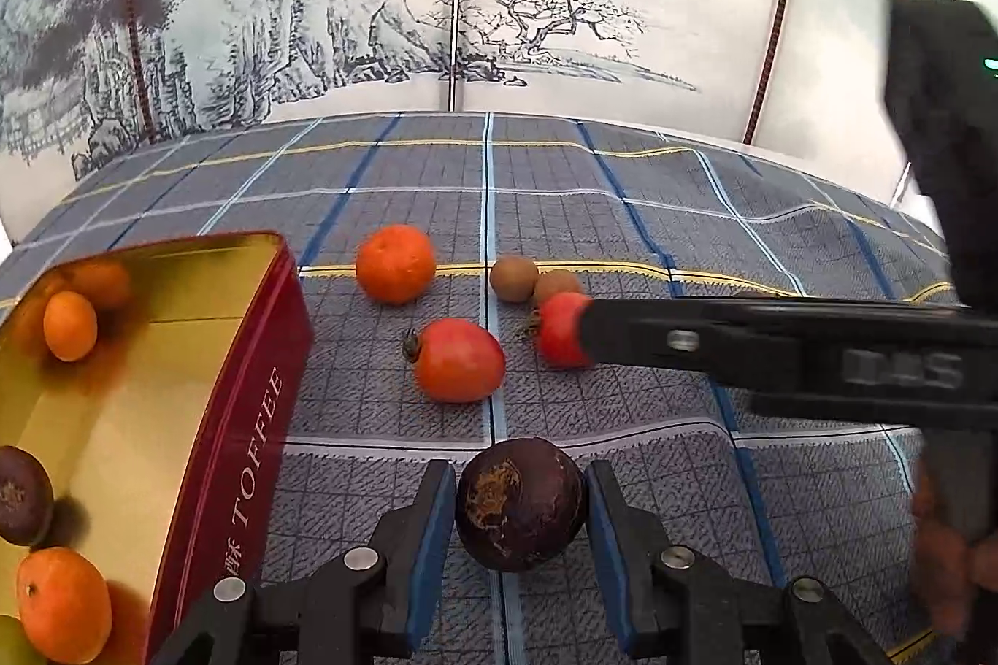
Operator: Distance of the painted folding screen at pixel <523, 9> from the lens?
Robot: approximately 48.9 cm
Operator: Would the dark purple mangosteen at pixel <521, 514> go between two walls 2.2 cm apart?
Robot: no
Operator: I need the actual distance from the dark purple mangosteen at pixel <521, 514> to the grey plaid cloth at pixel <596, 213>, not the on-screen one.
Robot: approximately 23.9 cm
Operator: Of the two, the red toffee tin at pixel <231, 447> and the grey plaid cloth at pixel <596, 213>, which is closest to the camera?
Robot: the red toffee tin
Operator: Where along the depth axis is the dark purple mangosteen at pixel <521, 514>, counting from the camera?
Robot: approximately 10.7 cm
